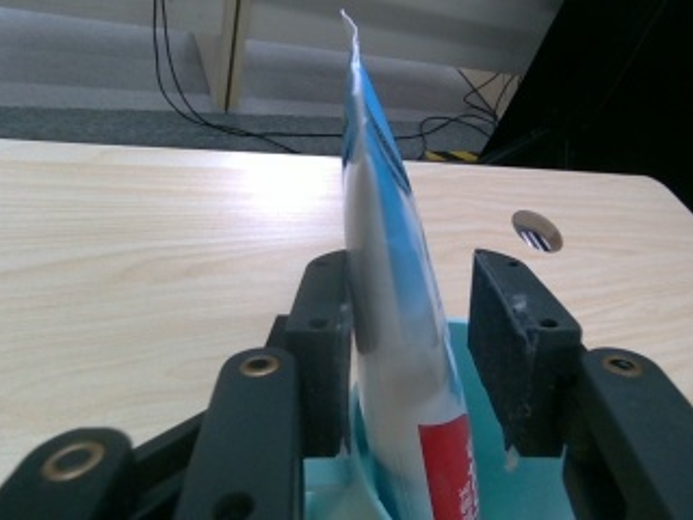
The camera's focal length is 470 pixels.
Estimate depth: point (191, 76).
roughly 153.3 centimetres
Quick one: depth of point (689, 157)?
roughly 113.0 centimetres
is the camera less than 60 centimetres away from point (165, 165)
yep
Estimate the extra distance from the camera to point (27, 70) compared with point (182, 213).
roughly 102.0 centimetres
